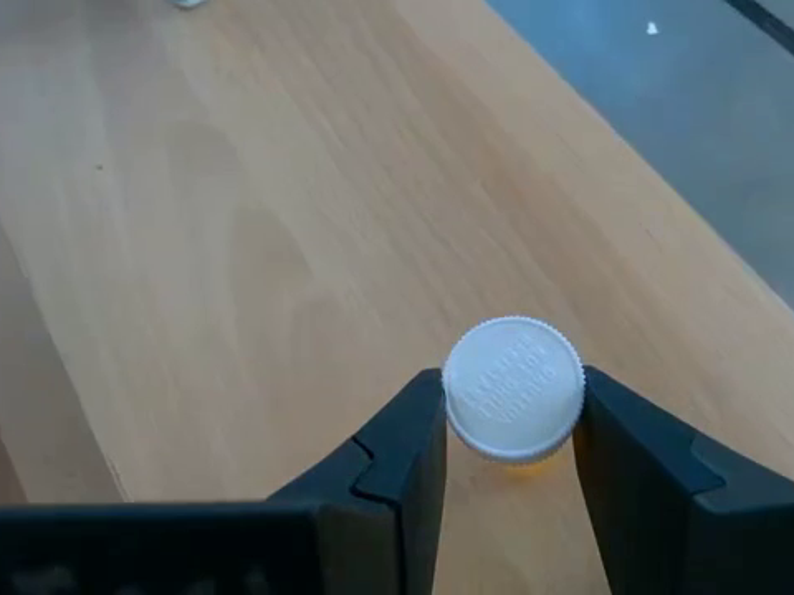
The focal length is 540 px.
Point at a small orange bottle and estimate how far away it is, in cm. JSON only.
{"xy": [513, 392], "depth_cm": 9.5}
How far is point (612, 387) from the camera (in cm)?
9.5
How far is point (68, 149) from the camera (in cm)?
19.2
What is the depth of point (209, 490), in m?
0.151
